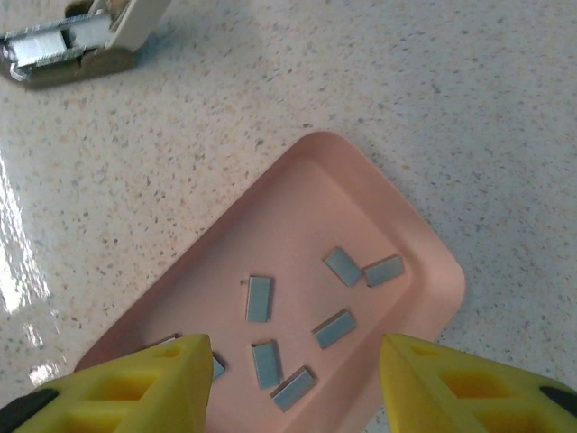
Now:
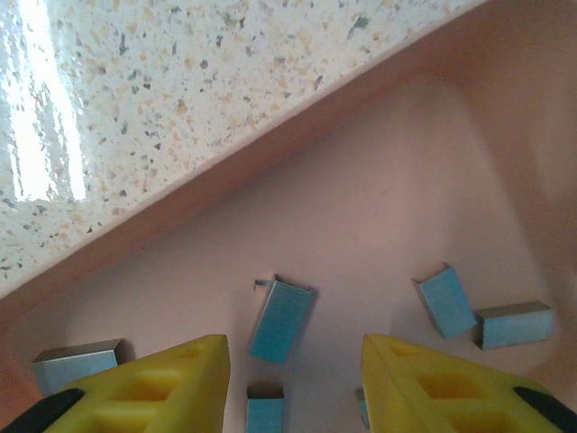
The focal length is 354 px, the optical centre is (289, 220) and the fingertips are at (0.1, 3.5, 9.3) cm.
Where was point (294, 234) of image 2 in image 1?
[254, 251]
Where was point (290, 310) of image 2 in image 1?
[263, 291]
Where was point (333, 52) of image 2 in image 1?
[250, 159]
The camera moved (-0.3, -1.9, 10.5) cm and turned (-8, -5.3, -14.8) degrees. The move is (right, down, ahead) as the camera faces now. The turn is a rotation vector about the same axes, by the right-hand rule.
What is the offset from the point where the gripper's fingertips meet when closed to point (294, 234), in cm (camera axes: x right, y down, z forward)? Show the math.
Same point in image 1: (254, 251)
Lens distortion: small
With the camera's turn undone = (254, 251) rotated by (8, 5.3, 14.8) degrees = (286, 196)
Shift in y = 196 - 234 = -38 px
Pixels from centre = 196 - 220 = -24 px
Depth = (focal length × move down - pixels from centre × move ahead) / shift = (354 × (-1.9) - (-24) × 10.5) / (-38) = (-672.6 - (-252)) / (-38) = -420.6 / (-38) = 11.1 cm
Right of the camera = (x - centre x) × depth / focal length = (294 - 289) × 11.1 / 354 = 0.2 cm
Down from the camera = (y - centre y) × depth / focal length = (234 - 220) × 11.1 / 354 = 0.4 cm
Offset = (right, down, depth) - fingertips = (0.2, 0.4, 11.1) - (0.1, 3.5, 9.3) = (0.1, -3.1, 1.8) cm
Between the fingers? no
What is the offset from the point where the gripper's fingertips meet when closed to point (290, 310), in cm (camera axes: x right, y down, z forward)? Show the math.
Same point in image 1: (263, 291)
Lens distortion: small
With the camera's turn undone = (263, 291) rotated by (8, 5.3, 14.8) degrees = (285, 236)
Shift in y = 236 - 310 = -74 px
Pixels from centre = 236 - 220 = 16 px
Depth = (focal length × move down - pixels from centre × move ahead) / shift = (354 × (-1.9) - 16 × 10.5) / (-74) = (-672.6 - 168) / (-74) = -840.6 / (-74) = 11.4 cm
Right of the camera = (x - centre x) × depth / focal length = (290 - 289) × 11.4 / 354 = 0.0 cm
Down from the camera = (y - centre y) × depth / focal length = (310 - 220) × 11.4 / 354 = 2.9 cm
Offset = (right, down, depth) - fingertips = (0.0, 2.9, 11.4) - (0.1, 3.5, 9.3) = (-0.1, -0.6, 2.1) cm
Between the fingers? no
